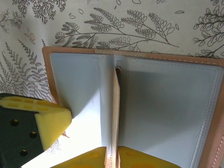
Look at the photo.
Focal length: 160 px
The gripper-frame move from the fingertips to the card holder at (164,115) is 3.9 cm to the right, 0.9 cm up and 2.8 cm forward.
